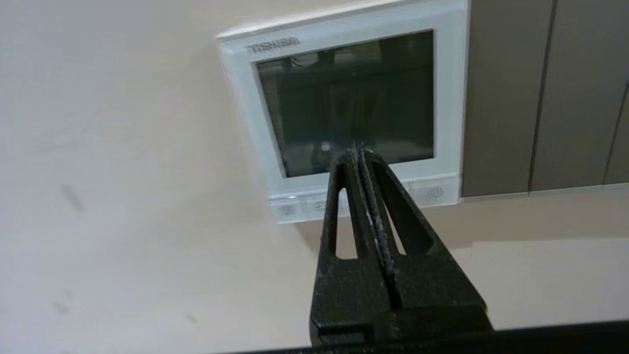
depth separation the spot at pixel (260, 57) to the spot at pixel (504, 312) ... 8.4 cm
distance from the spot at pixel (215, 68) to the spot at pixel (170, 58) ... 1.9 cm
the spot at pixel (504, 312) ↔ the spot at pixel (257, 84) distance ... 19.9 cm
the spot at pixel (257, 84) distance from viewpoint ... 11.6 cm
